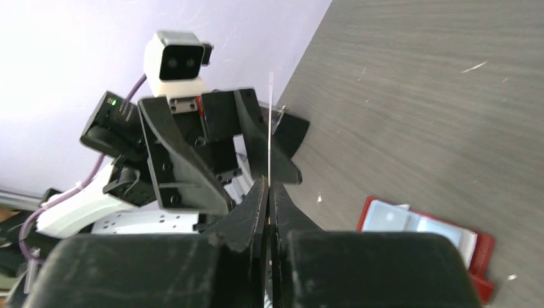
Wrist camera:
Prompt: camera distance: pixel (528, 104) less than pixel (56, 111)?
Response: Yep

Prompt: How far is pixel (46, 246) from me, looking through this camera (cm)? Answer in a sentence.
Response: Pixel (46, 246) appears at a camera distance of 43.8 cm.

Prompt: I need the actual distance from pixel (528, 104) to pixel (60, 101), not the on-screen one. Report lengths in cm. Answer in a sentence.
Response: The straight-line distance between pixel (528, 104) and pixel (60, 101) is 81.8 cm.

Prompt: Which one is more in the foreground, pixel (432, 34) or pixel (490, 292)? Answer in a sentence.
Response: Out of pixel (432, 34) and pixel (490, 292), closest to the camera is pixel (490, 292).

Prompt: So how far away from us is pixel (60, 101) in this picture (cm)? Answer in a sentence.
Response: Pixel (60, 101) lies at roughly 61.9 cm from the camera.

